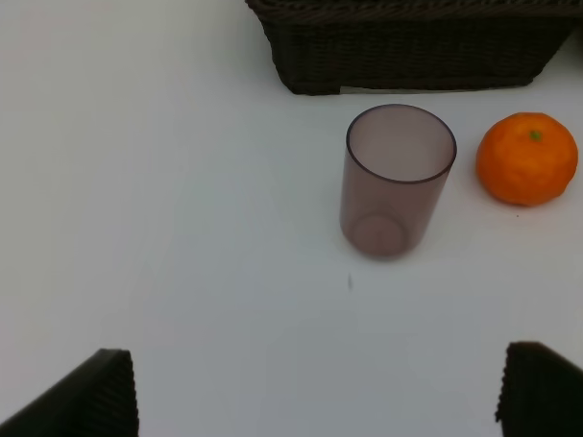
Prompt: What's the distance to the dark brown basket at <412, 46> from the camera position?
A) 480 mm
B) 2142 mm
C) 1014 mm
Response: A

Prompt: Under 1000 mm from the camera, point <199, 80>?
A) Yes
B) No
Response: A

Prompt: what depth is point <288, 281> at
A) 216 mm
B) 421 mm
Response: B

Prompt: Please report the distance between the lens and point <446, 340>.
A) 394 mm
B) 725 mm
Response: A

Prompt: camera to point <357, 327> distance pls
A) 767 mm
B) 1472 mm
C) 400 mm
Response: C

Prompt: Of point <181, 9> and point <350, 86>, which has the smaller depth?
A) point <181, 9>
B) point <350, 86>
Response: B

